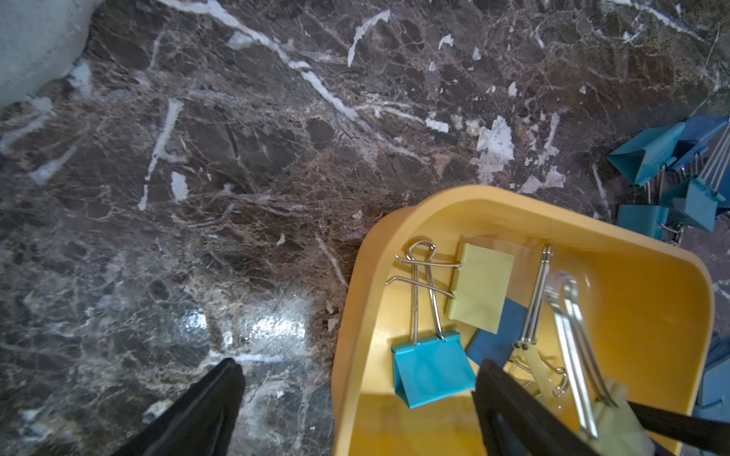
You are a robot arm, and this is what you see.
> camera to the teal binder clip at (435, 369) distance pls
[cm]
Somewhere near 16.5 cm.
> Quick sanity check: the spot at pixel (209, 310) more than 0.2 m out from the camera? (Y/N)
N
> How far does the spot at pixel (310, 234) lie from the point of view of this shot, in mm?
Maybe 154 mm.
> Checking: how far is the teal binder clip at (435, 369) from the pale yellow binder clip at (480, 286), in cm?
That's roughly 5.9 cm.
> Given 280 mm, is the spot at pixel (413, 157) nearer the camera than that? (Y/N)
Y
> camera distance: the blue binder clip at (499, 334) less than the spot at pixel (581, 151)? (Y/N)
Y
